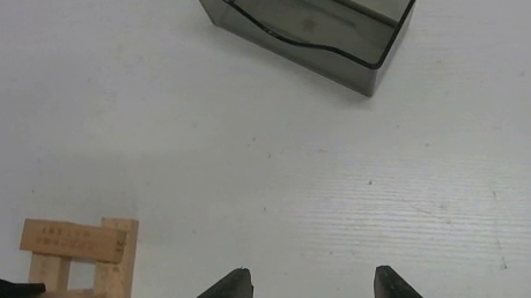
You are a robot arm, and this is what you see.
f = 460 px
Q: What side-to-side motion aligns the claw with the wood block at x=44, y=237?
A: For the wood block at x=44, y=237: 0.209 meters left.
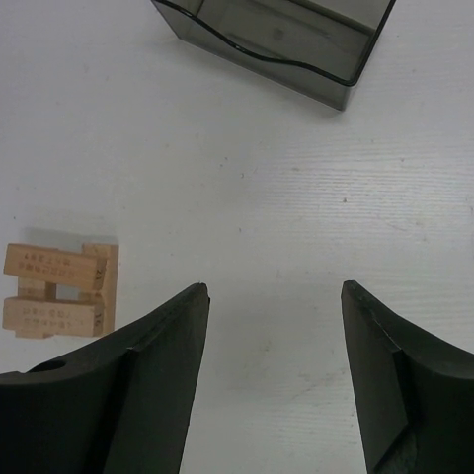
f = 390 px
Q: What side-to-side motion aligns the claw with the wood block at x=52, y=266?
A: For the wood block at x=52, y=266: 0.175 meters left.
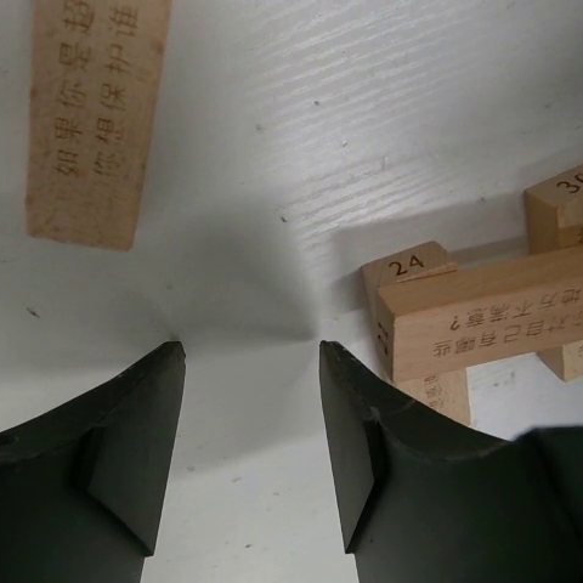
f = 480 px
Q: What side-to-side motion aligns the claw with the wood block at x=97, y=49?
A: For the wood block at x=97, y=49: 0.027 meters left.
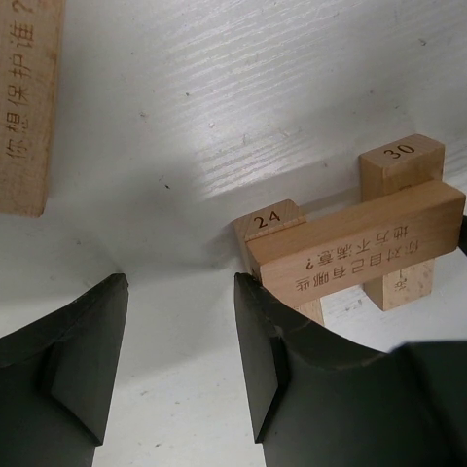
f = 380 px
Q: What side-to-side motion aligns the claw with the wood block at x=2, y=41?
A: For the wood block at x=2, y=41: 0.039 meters left.
